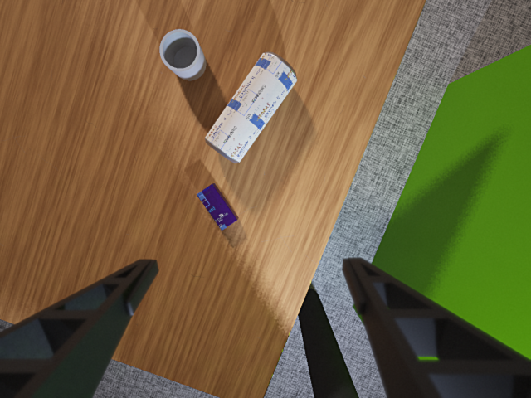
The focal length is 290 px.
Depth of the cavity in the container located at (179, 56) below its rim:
0.037 m
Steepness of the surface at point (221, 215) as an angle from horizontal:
0°
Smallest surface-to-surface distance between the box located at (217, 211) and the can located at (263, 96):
0.040 m
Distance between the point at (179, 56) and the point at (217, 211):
0.210 m
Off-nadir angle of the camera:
6°
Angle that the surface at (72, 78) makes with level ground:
0°
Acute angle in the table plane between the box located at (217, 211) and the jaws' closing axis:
57°
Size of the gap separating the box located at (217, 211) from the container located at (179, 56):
0.140 m
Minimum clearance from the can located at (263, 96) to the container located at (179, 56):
0.056 m
